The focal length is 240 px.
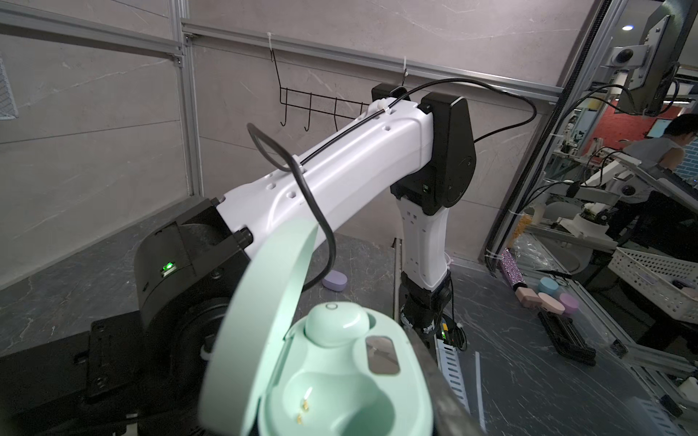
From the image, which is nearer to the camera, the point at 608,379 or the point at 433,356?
the point at 433,356

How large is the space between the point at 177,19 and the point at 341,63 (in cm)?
46.7

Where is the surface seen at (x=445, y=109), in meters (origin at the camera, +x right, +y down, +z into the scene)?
(0.082, -0.077, 0.206)

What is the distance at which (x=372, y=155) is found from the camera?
0.642 ft

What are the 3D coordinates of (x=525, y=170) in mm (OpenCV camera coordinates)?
(478, -91, 658)

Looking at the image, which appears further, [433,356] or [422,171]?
[433,356]

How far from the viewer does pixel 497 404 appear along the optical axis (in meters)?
0.064

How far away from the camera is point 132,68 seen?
60.3cm

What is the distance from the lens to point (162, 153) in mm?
737

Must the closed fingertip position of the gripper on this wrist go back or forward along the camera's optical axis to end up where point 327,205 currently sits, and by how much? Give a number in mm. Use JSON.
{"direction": "forward", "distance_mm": 91}

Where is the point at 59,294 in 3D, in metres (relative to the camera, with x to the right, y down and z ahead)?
(-0.529, 0.152, 0.447)

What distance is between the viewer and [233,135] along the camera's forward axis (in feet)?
2.632

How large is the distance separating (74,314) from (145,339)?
0.486m

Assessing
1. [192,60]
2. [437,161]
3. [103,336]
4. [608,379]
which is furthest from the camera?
[192,60]

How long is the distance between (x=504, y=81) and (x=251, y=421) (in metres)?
0.734

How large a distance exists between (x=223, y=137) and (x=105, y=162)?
0.304m

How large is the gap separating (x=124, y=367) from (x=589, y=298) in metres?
1.037

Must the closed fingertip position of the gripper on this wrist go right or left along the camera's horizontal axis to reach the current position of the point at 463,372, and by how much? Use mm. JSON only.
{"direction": "right", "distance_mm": 37}

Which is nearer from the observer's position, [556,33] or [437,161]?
[437,161]

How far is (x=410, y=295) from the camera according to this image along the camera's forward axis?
0.485 metres

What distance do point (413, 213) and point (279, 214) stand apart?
208mm

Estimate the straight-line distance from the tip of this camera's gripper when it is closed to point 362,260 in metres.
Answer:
0.608

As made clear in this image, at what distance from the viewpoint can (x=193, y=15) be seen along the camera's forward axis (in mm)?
687

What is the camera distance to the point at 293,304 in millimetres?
85

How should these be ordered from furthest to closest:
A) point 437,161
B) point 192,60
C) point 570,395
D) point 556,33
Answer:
1. point 192,60
2. point 556,33
3. point 570,395
4. point 437,161

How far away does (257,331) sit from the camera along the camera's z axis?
6.6 centimetres

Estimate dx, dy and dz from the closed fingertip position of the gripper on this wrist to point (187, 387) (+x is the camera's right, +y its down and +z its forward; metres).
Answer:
(-0.089, 0.043, 0.041)
